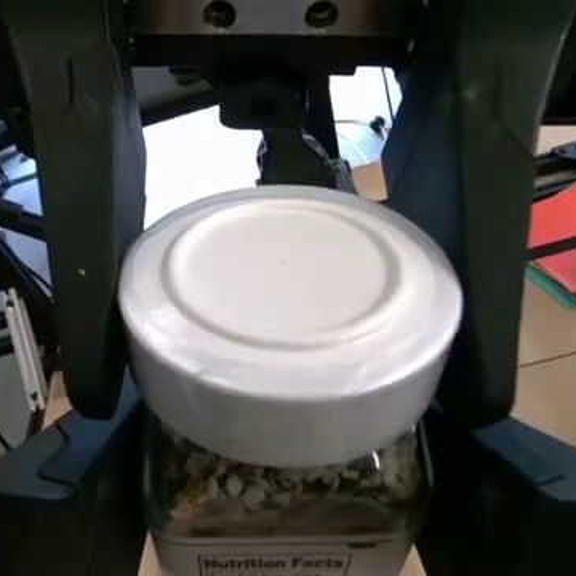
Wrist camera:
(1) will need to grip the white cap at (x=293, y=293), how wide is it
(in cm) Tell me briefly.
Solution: About 4.0 cm.
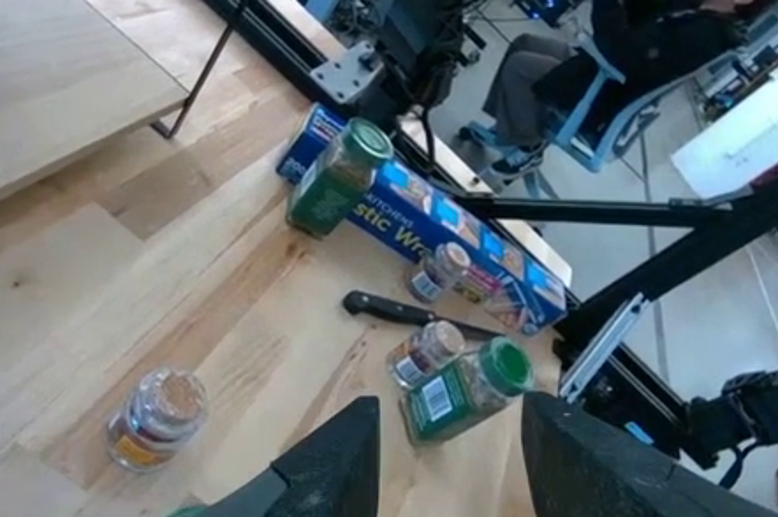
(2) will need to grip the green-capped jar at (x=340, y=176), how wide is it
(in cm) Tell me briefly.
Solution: About 5.1 cm.
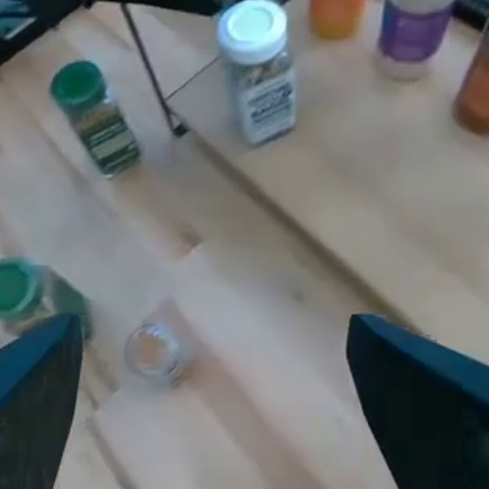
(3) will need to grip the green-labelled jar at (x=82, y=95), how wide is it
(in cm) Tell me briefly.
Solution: About 4.0 cm.
